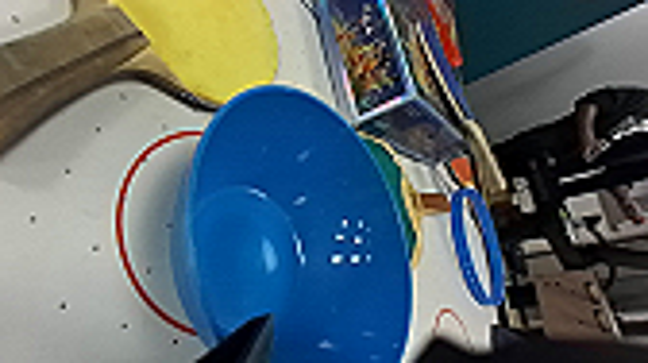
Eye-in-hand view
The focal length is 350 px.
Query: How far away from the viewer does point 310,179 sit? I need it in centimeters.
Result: 24.2 cm
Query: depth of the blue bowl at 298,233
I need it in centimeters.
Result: 25.0 cm
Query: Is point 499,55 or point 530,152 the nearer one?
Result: point 499,55
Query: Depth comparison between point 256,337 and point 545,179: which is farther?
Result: point 545,179
